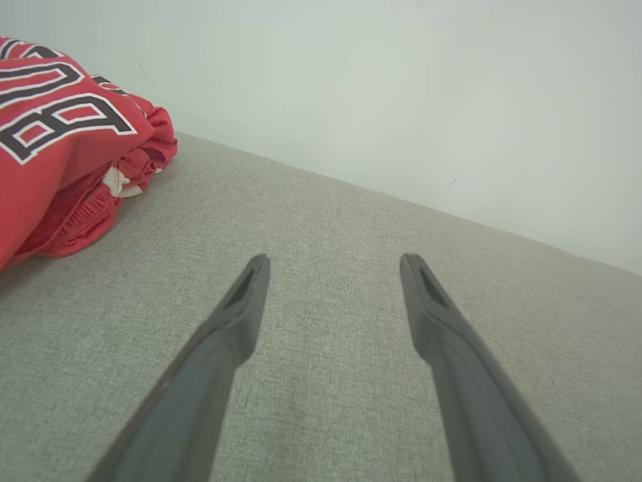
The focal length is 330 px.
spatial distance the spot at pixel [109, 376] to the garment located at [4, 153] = 13.6 cm
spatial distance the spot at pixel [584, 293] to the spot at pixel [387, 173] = 37.4 cm
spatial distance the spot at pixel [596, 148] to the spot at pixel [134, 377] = 77.3 cm
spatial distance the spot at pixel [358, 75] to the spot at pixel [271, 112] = 16.2 cm
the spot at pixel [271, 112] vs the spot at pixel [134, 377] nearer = the spot at pixel [134, 377]
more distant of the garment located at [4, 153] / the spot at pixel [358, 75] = the spot at pixel [358, 75]
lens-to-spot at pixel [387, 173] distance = 62.8 cm
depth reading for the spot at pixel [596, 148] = 57.2 cm
